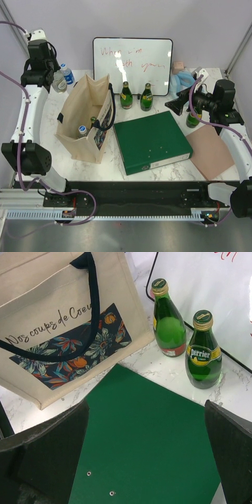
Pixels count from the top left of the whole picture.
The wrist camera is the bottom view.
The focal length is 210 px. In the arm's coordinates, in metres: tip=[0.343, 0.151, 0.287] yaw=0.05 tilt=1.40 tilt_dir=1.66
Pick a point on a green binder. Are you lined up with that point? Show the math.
Green binder: pixel (145, 446)
Going straight down, the gripper lands at: (176, 459)
Gap right in the image ≈ -0.055 m
Gap up in the image ≈ 0.022 m
Image right, in the arm's axes = (cos(yaw), sin(yaw)) = (cos(0.05), sin(0.05)) = (0.999, 0.050)
Image up, in the arm's axes = (-sin(yaw), cos(yaw)) = (-0.050, 0.999)
Move = gap right × image right + gap up × image up = -0.055 × (0.999, 0.050) + 0.022 × (-0.050, 0.999) = (-0.056, 0.019) m
New position = tip + move = (0.343, 0.151) + (-0.056, 0.019) = (0.287, 0.170) m
Length of the move = √((-0.056)² + 0.019²) = 0.059 m
Lined up (within 0.02 m)? 0.059 ≥ 0.02, so no
